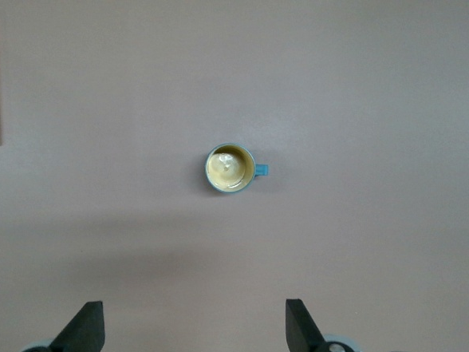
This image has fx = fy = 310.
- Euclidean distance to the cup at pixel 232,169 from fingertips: 44.4 cm
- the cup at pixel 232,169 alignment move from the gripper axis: right by 4.7 cm, up by 5.4 cm
